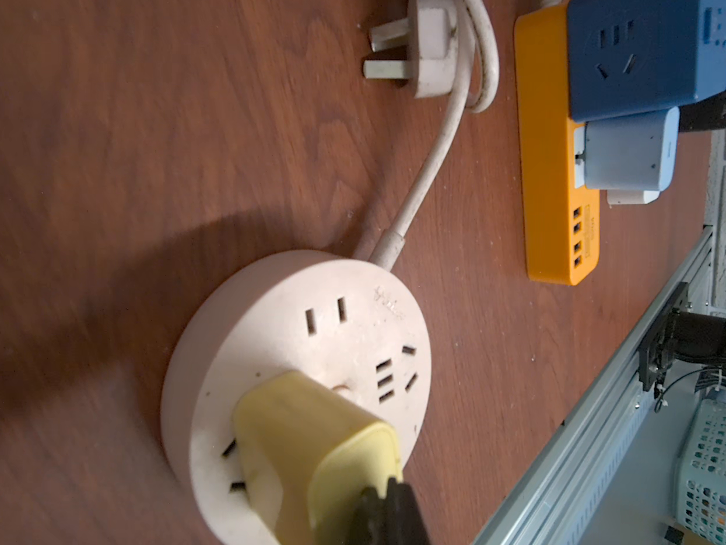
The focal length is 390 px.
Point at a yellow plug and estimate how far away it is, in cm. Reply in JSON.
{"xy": [316, 449], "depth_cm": 8.6}
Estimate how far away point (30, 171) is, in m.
0.094
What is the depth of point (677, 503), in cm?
67.8
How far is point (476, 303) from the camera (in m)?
0.234
